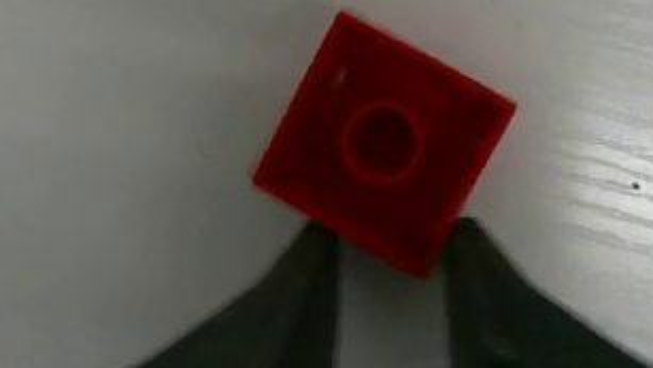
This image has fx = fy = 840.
the small red cube how wide
Answer in m. A rough figure will do.
=> 0.03 m.
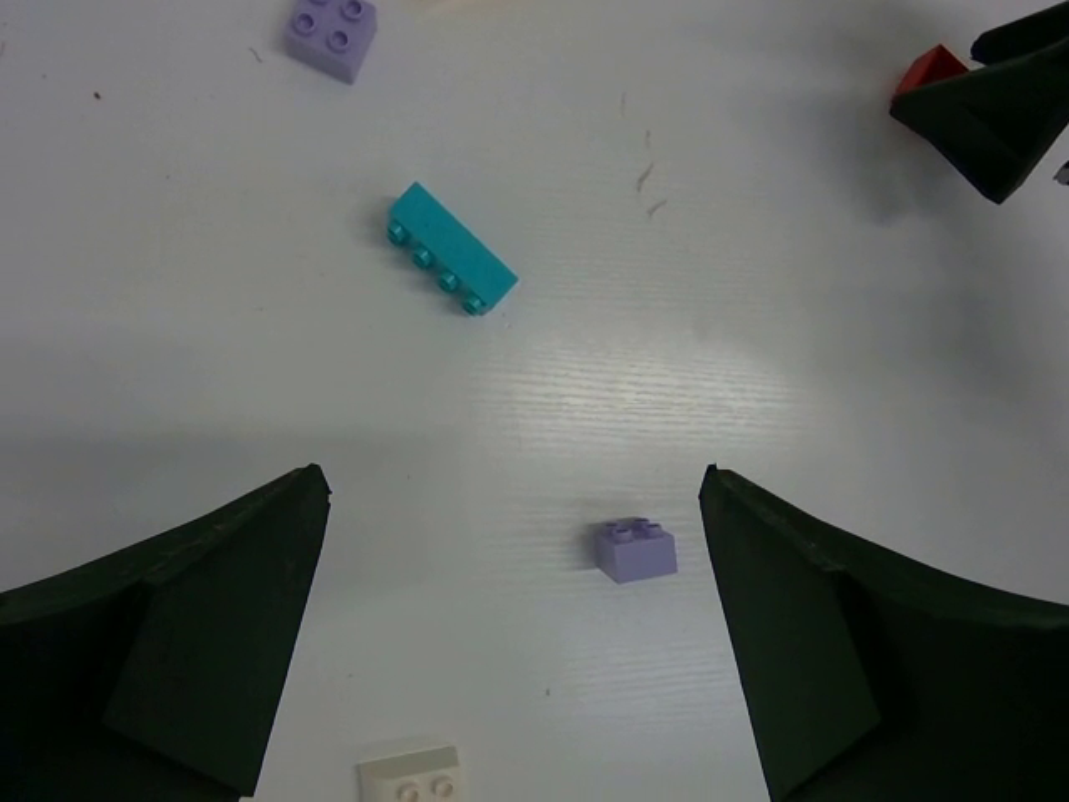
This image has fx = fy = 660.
the small purple lego at pixel 632,550 how wide
Answer in m. A rough figure will do.
=> 0.04 m.
